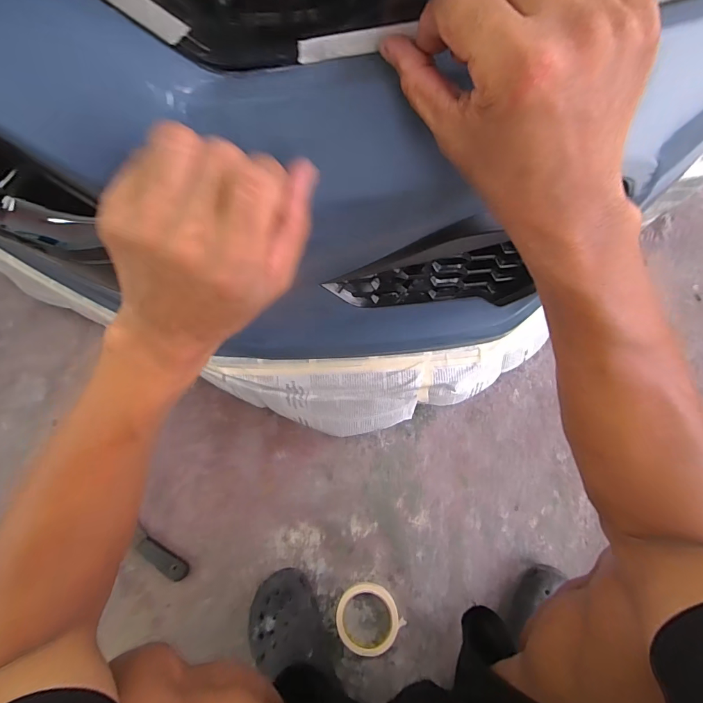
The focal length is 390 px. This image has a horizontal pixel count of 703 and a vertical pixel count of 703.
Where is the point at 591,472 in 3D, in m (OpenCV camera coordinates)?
(0.165, 0.083, 0.269)

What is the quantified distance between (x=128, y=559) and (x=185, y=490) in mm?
147

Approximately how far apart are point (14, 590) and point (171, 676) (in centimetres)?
14.2

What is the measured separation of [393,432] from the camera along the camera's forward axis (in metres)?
0.74

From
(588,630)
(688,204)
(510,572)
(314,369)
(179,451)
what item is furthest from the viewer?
(688,204)

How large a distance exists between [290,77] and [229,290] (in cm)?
13.9

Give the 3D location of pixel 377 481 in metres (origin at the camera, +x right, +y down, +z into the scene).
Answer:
(0.048, 0.239, 0.718)

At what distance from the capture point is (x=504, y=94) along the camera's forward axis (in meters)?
0.16

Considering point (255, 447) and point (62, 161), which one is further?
point (255, 447)

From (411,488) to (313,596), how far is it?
0.25m

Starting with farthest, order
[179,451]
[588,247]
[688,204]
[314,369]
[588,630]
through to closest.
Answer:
[688,204] → [179,451] → [314,369] → [588,630] → [588,247]

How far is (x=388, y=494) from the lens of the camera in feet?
2.33

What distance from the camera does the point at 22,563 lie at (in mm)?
231

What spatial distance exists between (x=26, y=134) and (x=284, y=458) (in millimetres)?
617

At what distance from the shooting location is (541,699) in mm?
330

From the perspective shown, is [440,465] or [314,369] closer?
[314,369]

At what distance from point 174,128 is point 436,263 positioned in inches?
14.51

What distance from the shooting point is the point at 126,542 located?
0.29m

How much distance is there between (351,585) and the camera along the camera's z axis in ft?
2.20

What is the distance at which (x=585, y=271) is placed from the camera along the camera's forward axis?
0.20 meters

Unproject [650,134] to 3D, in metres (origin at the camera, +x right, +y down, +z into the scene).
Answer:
(0.205, -0.149, 0.267)

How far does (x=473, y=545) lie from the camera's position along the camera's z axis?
68.1cm

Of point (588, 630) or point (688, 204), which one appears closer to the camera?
point (588, 630)
